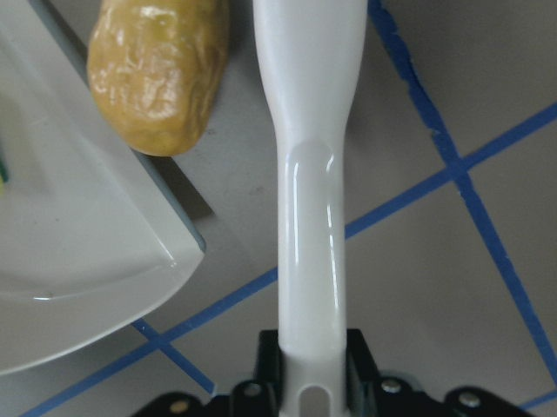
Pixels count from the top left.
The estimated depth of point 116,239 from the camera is 25.9 cm.
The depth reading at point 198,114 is 19.1 cm.
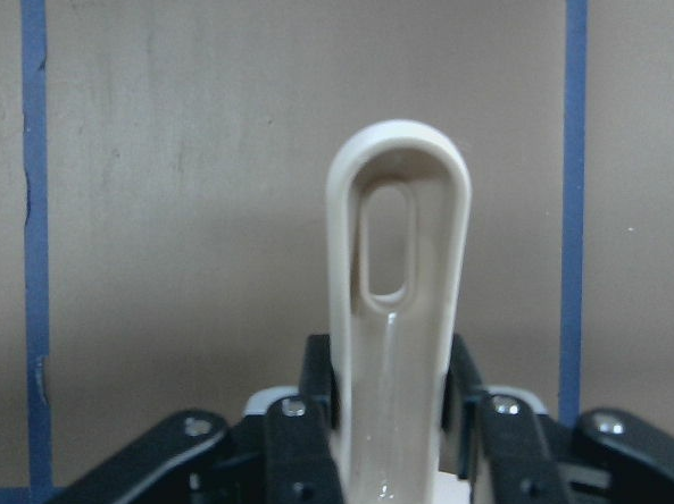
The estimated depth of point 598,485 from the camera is 10.1 cm.
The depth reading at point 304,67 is 22.7 cm.
